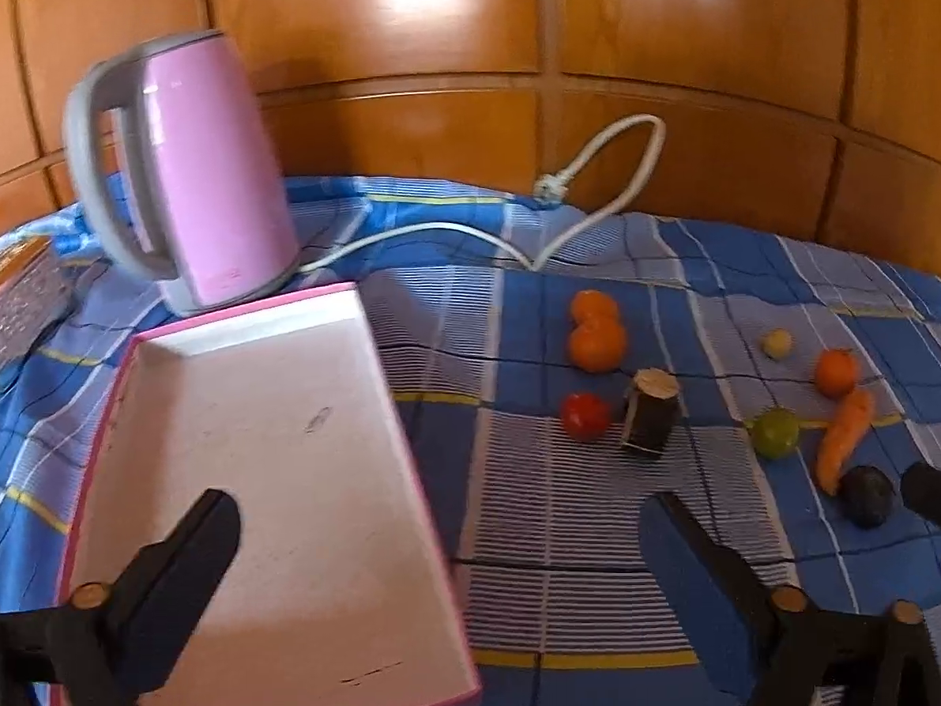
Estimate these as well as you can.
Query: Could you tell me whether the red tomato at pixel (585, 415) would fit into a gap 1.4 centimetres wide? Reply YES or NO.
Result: NO
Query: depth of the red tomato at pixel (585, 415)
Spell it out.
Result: twenty-seven centimetres
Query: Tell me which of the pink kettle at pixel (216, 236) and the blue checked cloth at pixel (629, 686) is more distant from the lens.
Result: the pink kettle
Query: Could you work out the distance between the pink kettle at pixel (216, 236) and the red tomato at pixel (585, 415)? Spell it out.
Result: thirty-one centimetres
